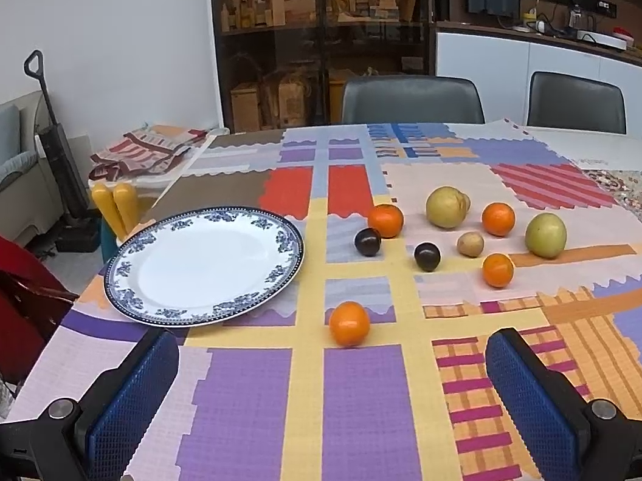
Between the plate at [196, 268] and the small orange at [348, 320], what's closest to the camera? The small orange.
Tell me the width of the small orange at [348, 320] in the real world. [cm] Roughly 3.1 centimetres.
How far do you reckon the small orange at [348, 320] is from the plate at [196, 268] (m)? Roughly 0.186 metres.
